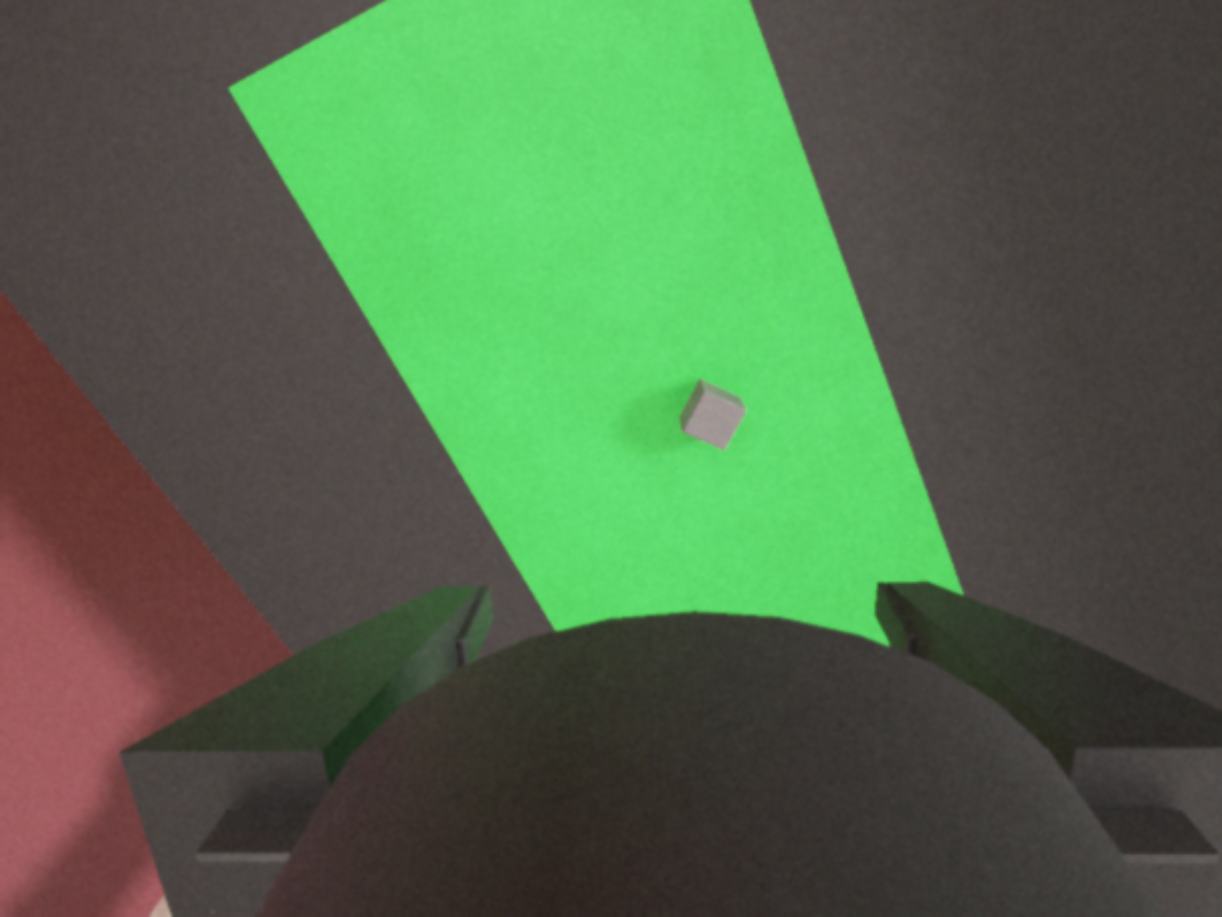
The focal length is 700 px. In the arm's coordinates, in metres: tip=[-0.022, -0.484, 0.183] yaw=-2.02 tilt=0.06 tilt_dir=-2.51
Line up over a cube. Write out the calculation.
Cube: at (711, 415)
Spot straight below the gripper: (647, 335)
Gap right in the picture ≈ 0.031 m
Gap up in the picture ≈ -0.036 m
Picture right, in the arm's axes = (cos(yaw), sin(yaw)) = (cos(-2.02), sin(-2.02)) = (-0.434, -0.901)
Picture up, in the arm's axes = (-sin(yaw), cos(yaw)) = (0.901, -0.434)
Move = gap right × picture right + gap up × picture up = 0.031 × (-0.434, -0.901) + (-0.036) × (0.901, -0.434) = (-0.046, -0.012) m
Target = tip + move = (-0.022, -0.484) + (-0.046, -0.012) = (-0.068, -0.496) m
Distance to move = √((-0.046)² + (-0.012)²) = 0.048 m
Lined up already (within 0.02 m)? 0.048 ≥ 0.02, so no
